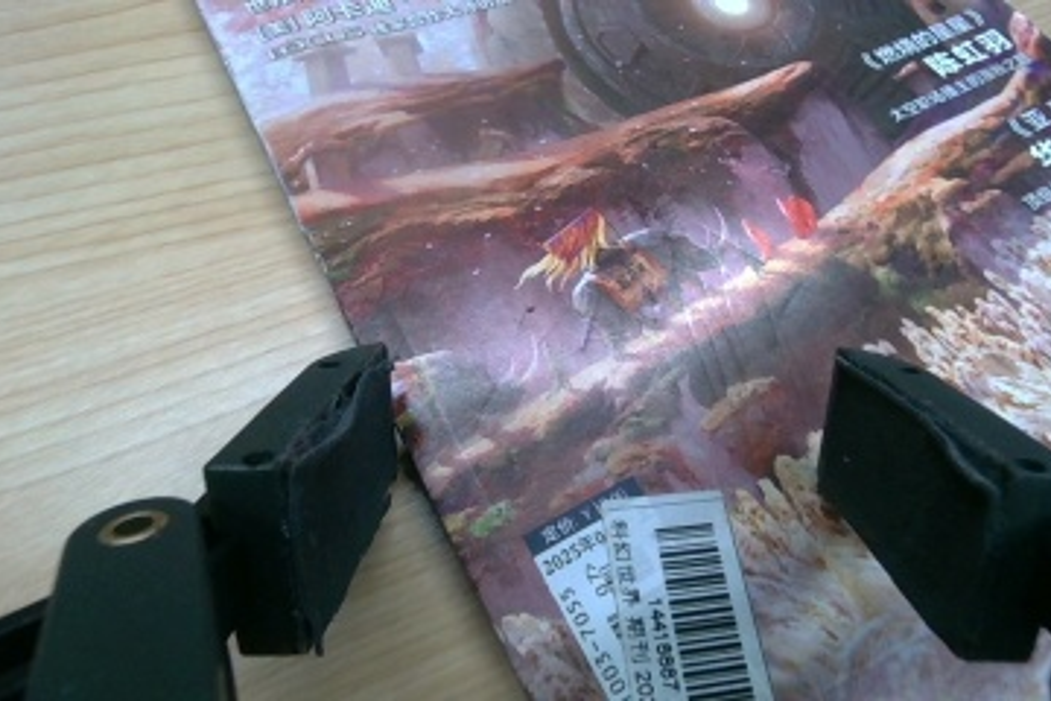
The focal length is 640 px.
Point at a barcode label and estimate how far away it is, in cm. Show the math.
Location: (661, 600)
Edge pixels: (621, 619), (743, 588)
Size in pixels = √((743 − 621)² + (619 − 588)²) = 126 px
Actual size ≈ 1.8 cm
Distance from the camera = focal length × actual size ÷ size in pixels = 640 × 1.8 ÷ 126 = 9.1 cm
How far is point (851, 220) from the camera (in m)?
0.129
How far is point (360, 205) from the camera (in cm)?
11.5
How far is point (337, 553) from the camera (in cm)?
7.3
